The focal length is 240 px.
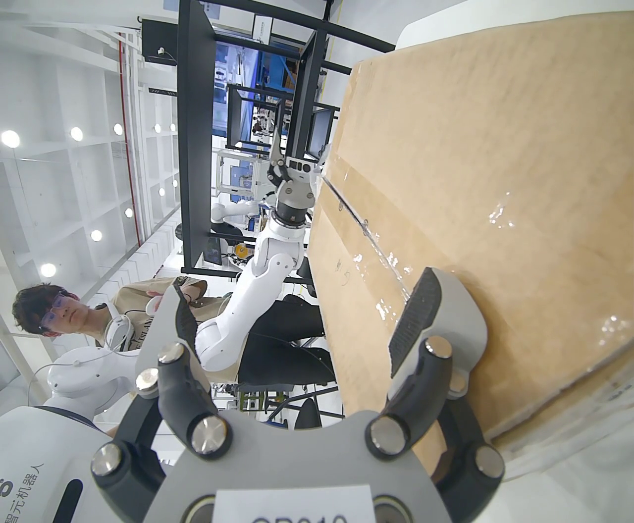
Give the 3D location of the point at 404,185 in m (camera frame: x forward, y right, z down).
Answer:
(0.142, 0.057, -0.044)

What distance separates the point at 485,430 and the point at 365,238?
0.129 meters

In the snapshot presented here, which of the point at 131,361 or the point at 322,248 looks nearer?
the point at 322,248

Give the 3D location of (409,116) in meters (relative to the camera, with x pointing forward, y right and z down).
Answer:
(0.141, 0.061, -0.087)

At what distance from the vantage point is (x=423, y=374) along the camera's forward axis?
0.216ft

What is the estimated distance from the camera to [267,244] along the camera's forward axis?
19.08 inches

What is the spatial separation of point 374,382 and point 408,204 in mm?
112

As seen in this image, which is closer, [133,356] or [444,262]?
[444,262]

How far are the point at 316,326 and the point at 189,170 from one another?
2.465ft

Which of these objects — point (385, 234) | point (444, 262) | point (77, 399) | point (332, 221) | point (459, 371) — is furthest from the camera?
point (77, 399)

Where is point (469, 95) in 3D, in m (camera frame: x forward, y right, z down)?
(0.100, 0.072, -0.073)

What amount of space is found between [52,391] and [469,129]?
0.694 meters

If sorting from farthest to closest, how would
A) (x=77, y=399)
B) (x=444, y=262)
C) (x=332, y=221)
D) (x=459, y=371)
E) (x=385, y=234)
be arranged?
(x=77, y=399) → (x=332, y=221) → (x=385, y=234) → (x=444, y=262) → (x=459, y=371)

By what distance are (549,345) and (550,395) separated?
0.56 inches

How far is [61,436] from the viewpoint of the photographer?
0.336m

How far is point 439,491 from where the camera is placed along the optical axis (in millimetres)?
58

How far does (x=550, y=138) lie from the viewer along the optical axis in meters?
0.069

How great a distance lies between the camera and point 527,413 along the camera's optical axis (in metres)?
0.069

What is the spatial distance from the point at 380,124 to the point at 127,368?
0.622 metres

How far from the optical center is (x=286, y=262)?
0.488 meters

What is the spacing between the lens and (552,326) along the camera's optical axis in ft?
0.213

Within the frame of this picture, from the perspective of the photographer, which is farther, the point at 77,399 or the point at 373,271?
the point at 77,399

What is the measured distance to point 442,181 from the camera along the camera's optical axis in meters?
0.114
